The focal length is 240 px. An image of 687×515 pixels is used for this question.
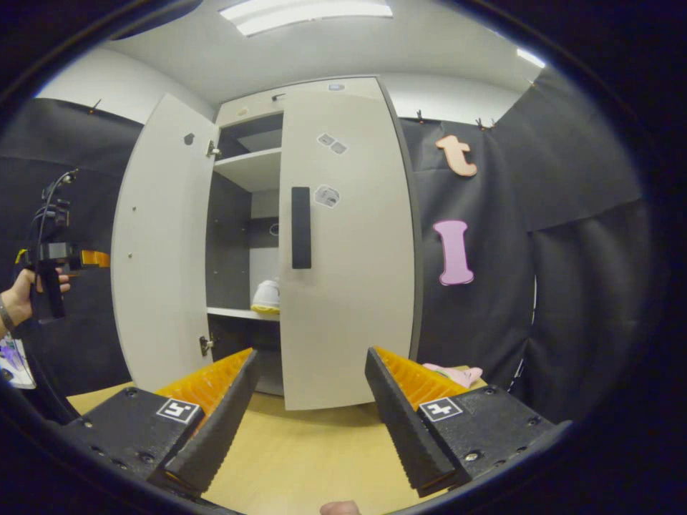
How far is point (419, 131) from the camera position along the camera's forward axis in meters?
1.013

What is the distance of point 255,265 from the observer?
726mm

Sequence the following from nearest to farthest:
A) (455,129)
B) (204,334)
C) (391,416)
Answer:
(391,416)
(204,334)
(455,129)

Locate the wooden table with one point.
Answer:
[305, 450]

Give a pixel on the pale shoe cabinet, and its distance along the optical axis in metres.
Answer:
(247, 167), 0.562 metres

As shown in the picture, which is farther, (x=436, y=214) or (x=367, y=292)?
(x=436, y=214)

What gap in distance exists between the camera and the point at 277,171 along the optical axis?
607mm

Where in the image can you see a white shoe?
[268,295]

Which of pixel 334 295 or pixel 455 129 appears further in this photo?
pixel 455 129

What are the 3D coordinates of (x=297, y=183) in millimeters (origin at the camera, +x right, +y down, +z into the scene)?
(-86, -165, 419)

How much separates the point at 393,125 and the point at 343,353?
1.880ft

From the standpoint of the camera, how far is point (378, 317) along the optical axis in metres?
0.418

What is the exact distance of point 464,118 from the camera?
0.991 m

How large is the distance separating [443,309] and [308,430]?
0.755 meters

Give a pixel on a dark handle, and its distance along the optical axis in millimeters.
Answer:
[300,227], 396 millimeters

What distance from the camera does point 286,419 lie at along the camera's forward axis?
1.402 feet

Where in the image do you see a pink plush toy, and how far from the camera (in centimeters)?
(451, 373), 58.6 centimeters

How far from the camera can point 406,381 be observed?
10.6 centimetres

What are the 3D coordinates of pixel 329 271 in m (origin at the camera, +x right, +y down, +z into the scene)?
(-0.025, 0.029, 0.414)

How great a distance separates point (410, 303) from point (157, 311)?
0.496 meters

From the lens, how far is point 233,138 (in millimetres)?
596

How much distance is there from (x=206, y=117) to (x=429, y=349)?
4.348 feet
